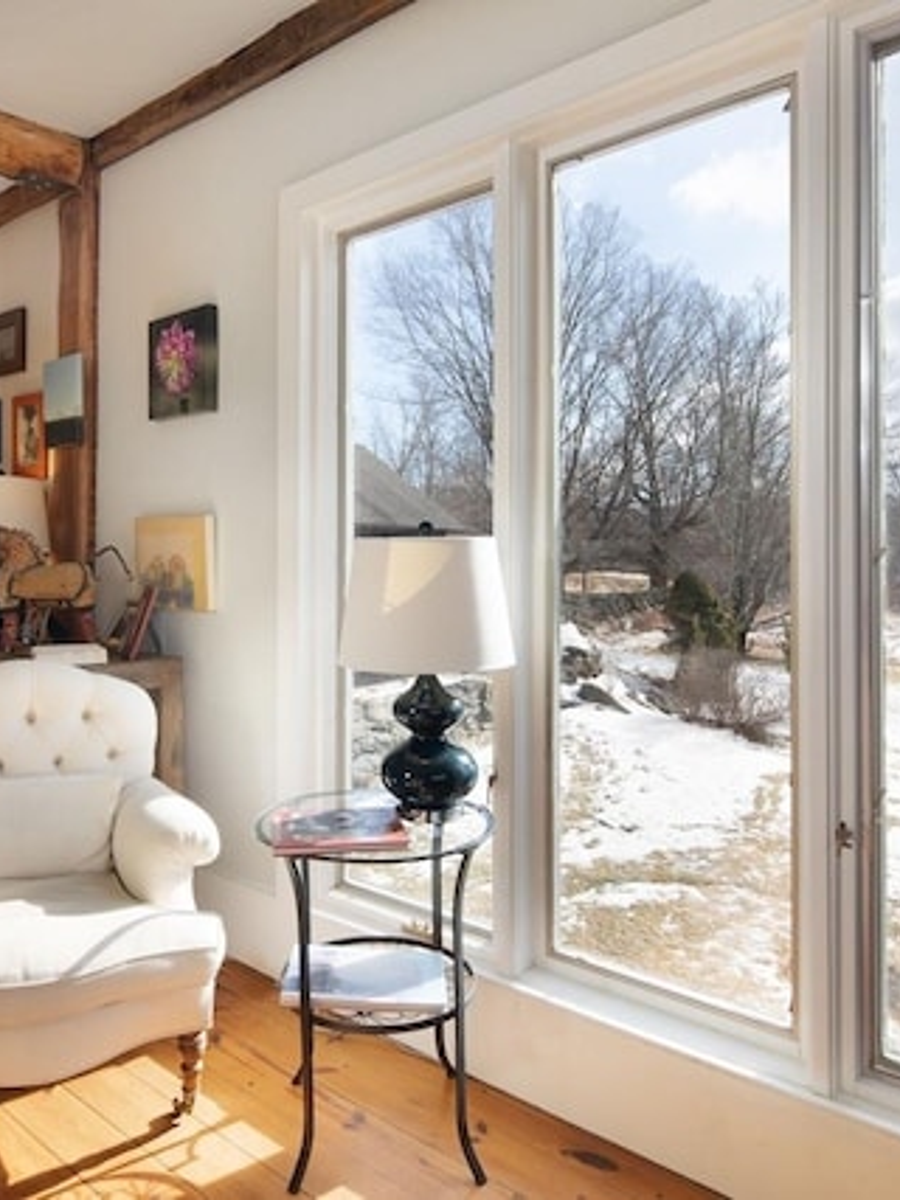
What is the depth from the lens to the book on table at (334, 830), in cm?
204.4
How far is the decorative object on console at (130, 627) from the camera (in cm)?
308.6
